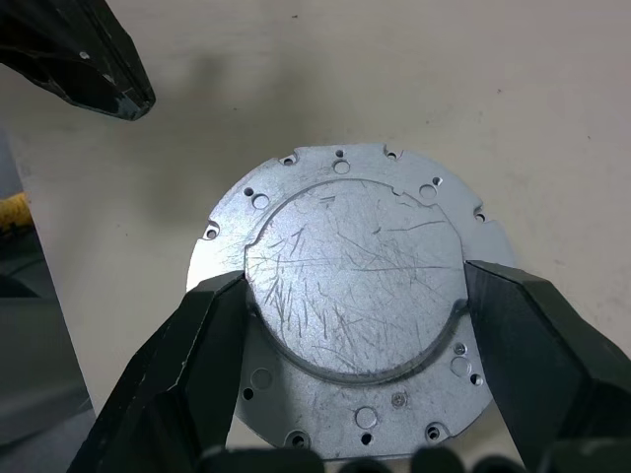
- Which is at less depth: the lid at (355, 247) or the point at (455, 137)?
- the lid at (355, 247)
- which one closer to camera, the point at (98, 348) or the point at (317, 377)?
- the point at (317, 377)
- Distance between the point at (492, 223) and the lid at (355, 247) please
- about 3.9 cm
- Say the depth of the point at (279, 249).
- about 10.2 cm
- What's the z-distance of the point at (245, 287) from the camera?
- about 9.6 cm
